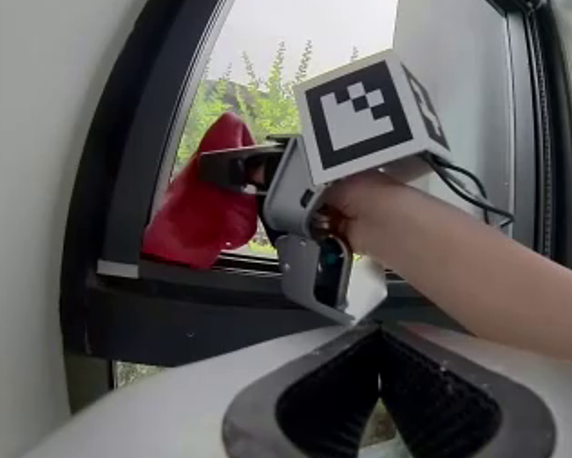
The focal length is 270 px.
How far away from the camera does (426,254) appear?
0.478 ft

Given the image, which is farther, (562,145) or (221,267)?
(562,145)

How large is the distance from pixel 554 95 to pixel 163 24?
762 mm

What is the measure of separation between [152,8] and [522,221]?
2.267ft

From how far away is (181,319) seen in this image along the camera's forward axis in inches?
9.32

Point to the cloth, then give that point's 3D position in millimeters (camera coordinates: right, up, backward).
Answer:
(200, 198), at (-73, 25, -238)

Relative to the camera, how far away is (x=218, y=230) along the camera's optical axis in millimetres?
238

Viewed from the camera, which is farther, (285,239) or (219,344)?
(219,344)

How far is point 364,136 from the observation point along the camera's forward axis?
131mm

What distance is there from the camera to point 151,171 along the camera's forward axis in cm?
21.4

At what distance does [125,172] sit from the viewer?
0.209 metres

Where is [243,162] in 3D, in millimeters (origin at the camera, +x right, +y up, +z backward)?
(-31, 46, -195)

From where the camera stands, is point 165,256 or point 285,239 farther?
point 165,256

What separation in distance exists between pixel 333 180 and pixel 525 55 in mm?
740

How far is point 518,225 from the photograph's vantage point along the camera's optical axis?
453mm

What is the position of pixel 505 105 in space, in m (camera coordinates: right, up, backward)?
(0.540, 0.307, -0.490)

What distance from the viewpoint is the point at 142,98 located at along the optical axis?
20.7 centimetres

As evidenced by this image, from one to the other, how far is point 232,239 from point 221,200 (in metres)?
0.034
